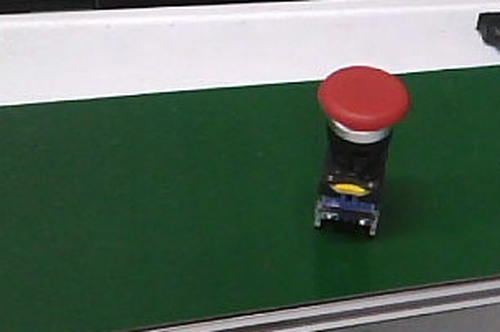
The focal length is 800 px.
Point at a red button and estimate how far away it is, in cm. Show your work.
Position in the image: (362, 97)
Edge pixels: (319, 98), (410, 98)
Apparent size = 410 − 319 = 91 px
Real size ≈ 3.8 cm
Depth = focal length × real size ÷ apparent size = 800 × 3.8 ÷ 91 = 33.4 cm
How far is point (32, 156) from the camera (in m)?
0.393
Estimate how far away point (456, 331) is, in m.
0.434
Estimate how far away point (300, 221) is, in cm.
38.1
